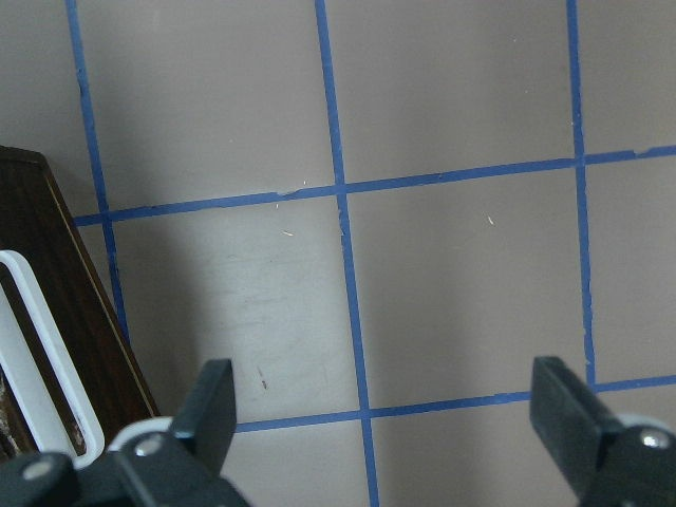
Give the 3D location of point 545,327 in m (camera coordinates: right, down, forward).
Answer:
(0.203, 0.078, 0.504)

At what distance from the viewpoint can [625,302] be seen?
0.49 meters

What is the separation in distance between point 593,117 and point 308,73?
0.906ft

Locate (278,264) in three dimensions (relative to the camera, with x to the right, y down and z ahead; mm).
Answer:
(-69, 13, 499)

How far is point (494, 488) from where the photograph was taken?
530 millimetres

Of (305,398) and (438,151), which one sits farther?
(305,398)

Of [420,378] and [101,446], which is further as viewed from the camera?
[420,378]

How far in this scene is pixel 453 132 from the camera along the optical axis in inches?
18.98

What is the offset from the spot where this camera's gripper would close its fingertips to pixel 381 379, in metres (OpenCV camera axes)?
(0.025, 0.095, 0.355)

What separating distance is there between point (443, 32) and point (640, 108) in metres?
0.20

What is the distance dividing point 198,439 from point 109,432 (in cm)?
37.2

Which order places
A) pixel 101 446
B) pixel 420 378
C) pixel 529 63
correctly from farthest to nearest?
pixel 420 378 > pixel 529 63 > pixel 101 446

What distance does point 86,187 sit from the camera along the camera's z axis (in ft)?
1.60

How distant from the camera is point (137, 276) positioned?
1.639 feet

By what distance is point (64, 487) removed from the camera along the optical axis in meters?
0.09

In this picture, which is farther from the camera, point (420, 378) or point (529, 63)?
point (420, 378)

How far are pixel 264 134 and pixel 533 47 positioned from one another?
0.27 m

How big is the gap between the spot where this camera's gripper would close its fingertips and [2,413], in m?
0.29

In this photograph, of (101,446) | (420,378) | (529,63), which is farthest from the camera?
(420,378)

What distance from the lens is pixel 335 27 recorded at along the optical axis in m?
0.47

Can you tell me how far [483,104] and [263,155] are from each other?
0.719ft

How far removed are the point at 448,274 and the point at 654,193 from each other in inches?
8.35

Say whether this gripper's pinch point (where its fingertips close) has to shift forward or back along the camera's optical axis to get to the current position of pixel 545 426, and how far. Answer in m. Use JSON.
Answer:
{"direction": "back", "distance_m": 0.025}

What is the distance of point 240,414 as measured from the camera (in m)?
0.52

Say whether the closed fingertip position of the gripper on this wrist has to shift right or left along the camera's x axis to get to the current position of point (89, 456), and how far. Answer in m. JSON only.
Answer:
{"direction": "left", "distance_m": 0.192}

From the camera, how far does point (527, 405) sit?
0.52 m

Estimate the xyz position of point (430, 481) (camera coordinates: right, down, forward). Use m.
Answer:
(0.090, 0.246, 0.529)
